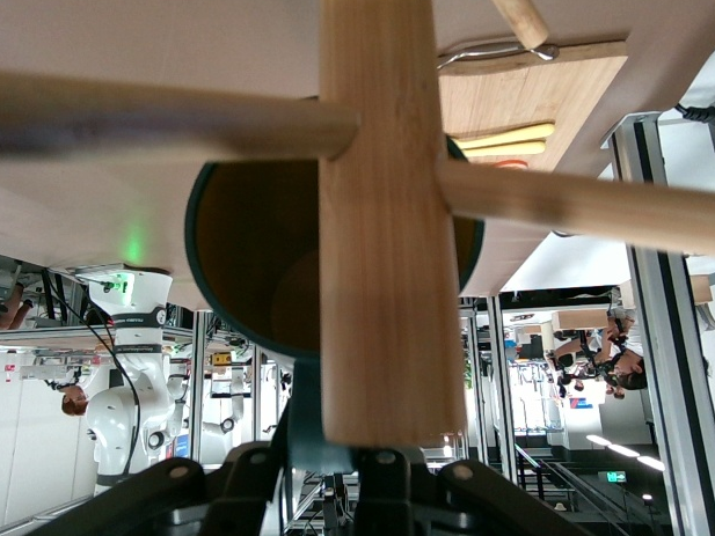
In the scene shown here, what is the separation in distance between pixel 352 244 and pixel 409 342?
0.018m

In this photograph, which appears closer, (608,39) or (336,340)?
(336,340)

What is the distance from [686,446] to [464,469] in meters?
0.437

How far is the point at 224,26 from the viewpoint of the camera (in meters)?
0.365

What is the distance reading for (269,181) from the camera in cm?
15.6

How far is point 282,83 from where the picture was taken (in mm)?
441

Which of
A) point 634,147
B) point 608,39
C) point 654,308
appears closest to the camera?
point 608,39

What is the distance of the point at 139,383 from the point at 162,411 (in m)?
0.089

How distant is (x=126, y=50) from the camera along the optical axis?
38.8 cm

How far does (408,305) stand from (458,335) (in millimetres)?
10

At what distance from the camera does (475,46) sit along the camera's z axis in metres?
0.393

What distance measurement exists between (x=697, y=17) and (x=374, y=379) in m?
0.473

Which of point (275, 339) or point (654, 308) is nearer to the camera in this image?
point (275, 339)

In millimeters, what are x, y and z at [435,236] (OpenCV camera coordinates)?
(13, -5, 75)

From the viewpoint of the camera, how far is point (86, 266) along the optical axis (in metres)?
1.075

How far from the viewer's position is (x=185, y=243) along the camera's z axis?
5.06 inches

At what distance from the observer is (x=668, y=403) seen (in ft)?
1.444

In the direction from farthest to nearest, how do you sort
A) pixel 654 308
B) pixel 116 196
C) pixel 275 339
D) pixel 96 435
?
pixel 96 435, pixel 116 196, pixel 654 308, pixel 275 339

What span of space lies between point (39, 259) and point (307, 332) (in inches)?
42.14

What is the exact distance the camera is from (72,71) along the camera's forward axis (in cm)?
41.0

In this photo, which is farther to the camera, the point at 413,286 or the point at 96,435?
the point at 96,435

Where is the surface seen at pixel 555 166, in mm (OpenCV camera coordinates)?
(281, -144, 632)

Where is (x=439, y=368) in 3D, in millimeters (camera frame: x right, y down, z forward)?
(13, 16, 70)
